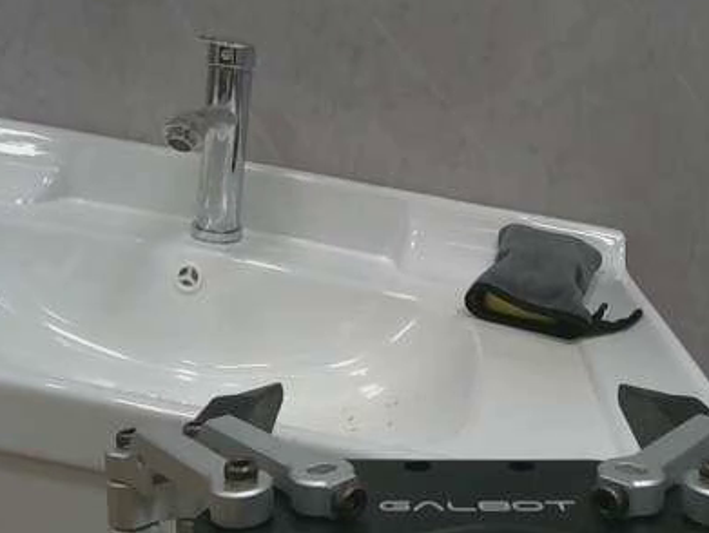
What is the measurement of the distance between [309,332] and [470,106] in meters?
0.28

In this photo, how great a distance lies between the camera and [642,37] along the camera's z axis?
0.67 meters

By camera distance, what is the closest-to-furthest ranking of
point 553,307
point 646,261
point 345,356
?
point 553,307 < point 345,356 < point 646,261

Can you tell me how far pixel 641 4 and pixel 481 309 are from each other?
1.134 feet

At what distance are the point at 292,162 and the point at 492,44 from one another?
23.9cm

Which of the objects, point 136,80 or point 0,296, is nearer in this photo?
point 0,296

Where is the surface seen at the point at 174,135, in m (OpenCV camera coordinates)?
(-0.144, -0.107, 0.582)

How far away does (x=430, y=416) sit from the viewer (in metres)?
0.51

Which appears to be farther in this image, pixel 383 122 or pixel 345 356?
pixel 383 122

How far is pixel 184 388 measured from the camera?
24.66 inches

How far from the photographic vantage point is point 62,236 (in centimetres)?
68.1

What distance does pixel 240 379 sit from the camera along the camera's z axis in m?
0.63

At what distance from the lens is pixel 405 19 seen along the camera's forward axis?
69.9 cm

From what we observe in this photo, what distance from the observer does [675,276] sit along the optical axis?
71.7 centimetres

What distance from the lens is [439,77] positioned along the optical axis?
708 millimetres

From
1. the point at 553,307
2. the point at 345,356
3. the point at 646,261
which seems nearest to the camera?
the point at 553,307

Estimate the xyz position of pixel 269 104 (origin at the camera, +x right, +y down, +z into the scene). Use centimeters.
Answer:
(-8.8, -17.0, 74.4)

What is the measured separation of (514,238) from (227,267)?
0.27 m

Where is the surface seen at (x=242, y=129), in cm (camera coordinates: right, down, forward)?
(-10.5, -13.0, 67.9)

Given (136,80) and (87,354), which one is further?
(136,80)

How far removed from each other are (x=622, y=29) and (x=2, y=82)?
0.65 metres

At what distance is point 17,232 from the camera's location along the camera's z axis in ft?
2.23

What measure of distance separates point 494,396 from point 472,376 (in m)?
0.04
